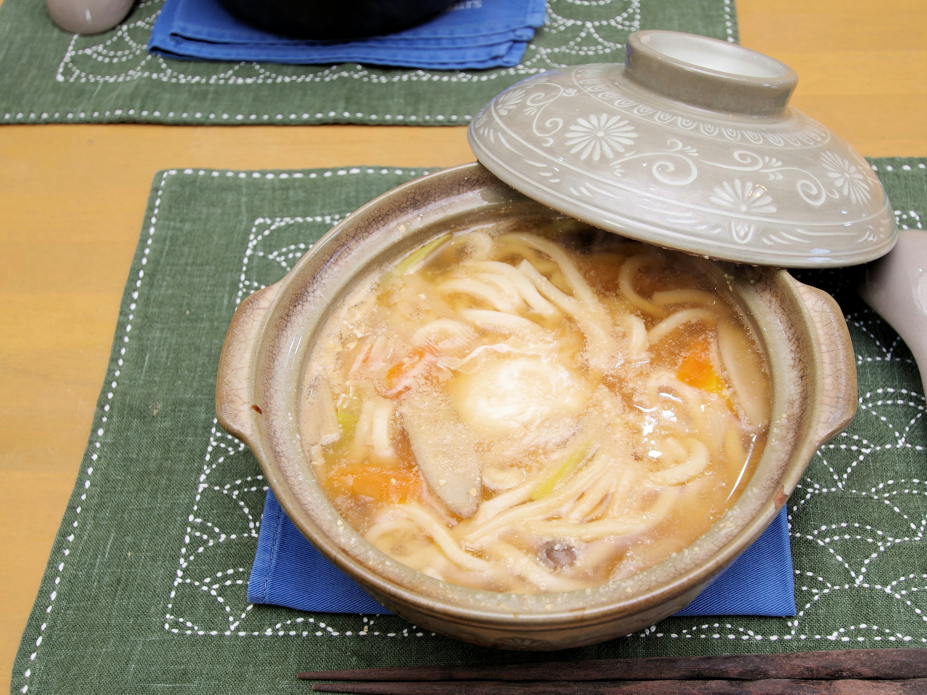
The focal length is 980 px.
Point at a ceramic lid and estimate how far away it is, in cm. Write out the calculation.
Position in the image: (687, 154)
Edge pixels: (486, 106), (887, 206)
Size in pixels = sqrt((887 - 486)^2 + (206 - 106)^2) = 413 px
True size ≈ 13.4 cm
Distance from the camera = focal length * true size / size in pixels = 980 * 13.4 / 413 = 31.8 cm
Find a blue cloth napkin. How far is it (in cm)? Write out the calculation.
Position in the image: (339, 592)
Edge pixels: (251, 569), (790, 582)
Size in pixels = sqrt((790 - 251)^2 + (582 - 569)^2) = 539 px
True size ≈ 18.1 cm
Distance from the camera = focal length * true size / size in pixels = 980 * 18.1 / 539 = 32.9 cm
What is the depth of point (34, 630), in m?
0.329
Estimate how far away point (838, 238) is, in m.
0.315
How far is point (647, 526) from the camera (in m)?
0.293
